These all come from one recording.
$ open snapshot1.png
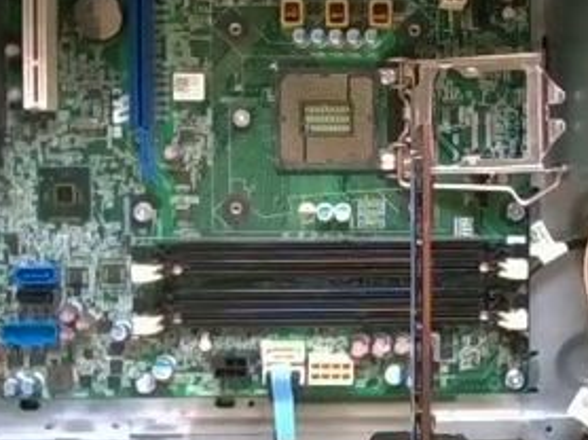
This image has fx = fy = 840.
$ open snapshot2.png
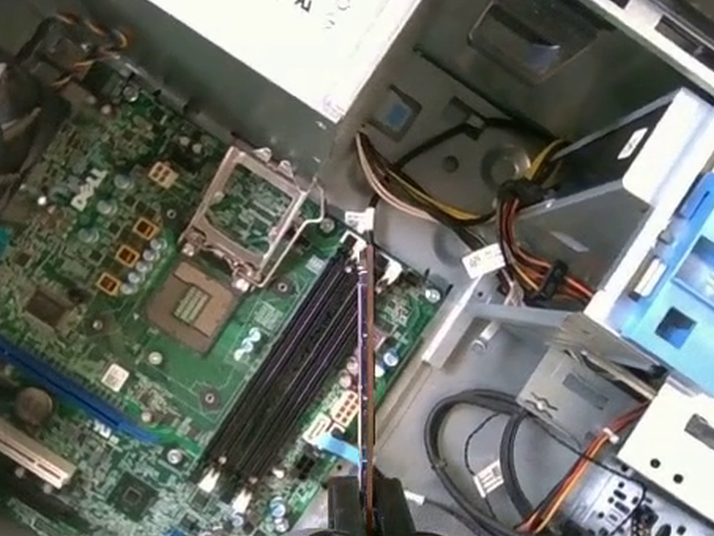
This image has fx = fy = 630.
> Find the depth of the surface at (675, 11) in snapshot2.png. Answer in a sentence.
The surface at (675, 11) in snapshot2.png appears at a camera distance of 21.5 cm.
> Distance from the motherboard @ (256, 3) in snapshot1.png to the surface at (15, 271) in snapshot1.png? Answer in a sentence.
Going straight from the surface at (15, 271) in snapshot1.png to the motherboard @ (256, 3) in snapshot1.png covers 14.9 cm.
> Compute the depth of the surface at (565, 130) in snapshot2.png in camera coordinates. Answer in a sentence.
In camera coordinates, the surface at (565, 130) in snapshot2.png has a depth of 33.9 cm.
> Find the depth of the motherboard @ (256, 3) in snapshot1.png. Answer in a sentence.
The distance between the lens and the motherboard @ (256, 3) in snapshot1.png is 34.9 cm.
